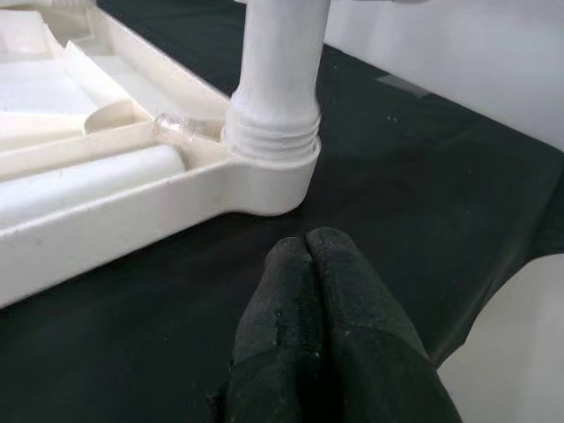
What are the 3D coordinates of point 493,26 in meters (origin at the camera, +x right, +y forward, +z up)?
(0.217, 0.367, 0.194)

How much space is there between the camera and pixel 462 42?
39.1 centimetres

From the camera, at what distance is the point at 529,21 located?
34.6 centimetres

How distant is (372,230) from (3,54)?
369 millimetres

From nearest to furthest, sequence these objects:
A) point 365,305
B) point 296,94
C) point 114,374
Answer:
point 365,305 → point 114,374 → point 296,94

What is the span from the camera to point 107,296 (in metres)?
0.169

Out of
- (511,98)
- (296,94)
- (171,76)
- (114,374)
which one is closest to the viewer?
(114,374)

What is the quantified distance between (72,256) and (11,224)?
29 millimetres

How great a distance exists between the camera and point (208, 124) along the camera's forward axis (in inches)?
8.49

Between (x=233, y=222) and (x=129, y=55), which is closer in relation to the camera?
(x=233, y=222)

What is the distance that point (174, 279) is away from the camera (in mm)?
182

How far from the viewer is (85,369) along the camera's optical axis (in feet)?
0.471

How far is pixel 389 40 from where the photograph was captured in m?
0.443

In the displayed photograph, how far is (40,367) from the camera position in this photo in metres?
0.142

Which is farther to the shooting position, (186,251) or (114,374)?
(186,251)

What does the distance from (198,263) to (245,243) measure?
0.030 meters

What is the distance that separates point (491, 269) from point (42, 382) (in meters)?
0.247

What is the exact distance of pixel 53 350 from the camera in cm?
14.8

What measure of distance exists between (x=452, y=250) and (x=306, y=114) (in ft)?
0.433

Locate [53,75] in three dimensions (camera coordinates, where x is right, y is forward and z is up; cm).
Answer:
(-21.1, 32.0, 12.5)

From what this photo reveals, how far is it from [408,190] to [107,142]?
209 millimetres

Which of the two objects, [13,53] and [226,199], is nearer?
[226,199]

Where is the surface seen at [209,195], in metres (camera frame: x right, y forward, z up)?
(-0.041, 0.193, 0.009)
